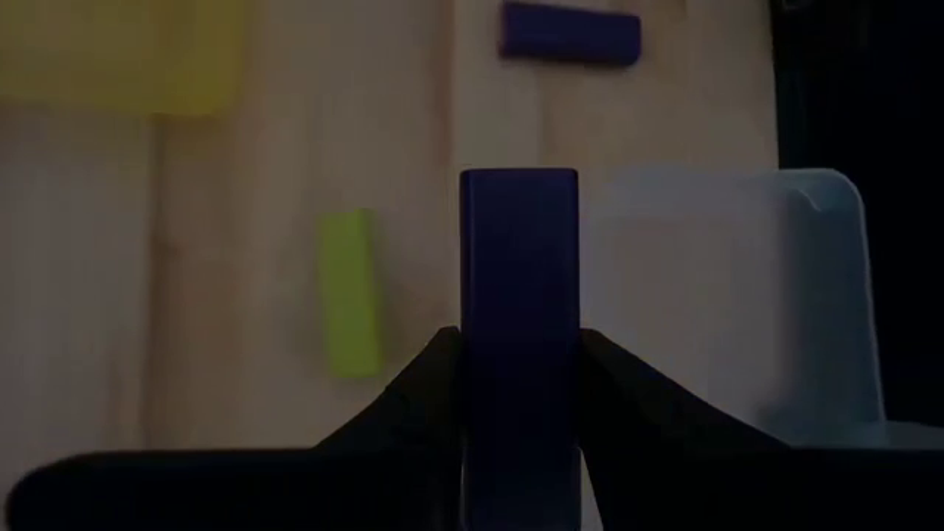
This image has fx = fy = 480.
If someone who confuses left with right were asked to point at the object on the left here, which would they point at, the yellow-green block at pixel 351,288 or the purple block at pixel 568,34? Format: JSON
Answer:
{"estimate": "the purple block"}
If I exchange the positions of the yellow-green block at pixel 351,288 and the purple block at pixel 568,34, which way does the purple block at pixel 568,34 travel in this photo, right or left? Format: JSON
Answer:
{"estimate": "left"}
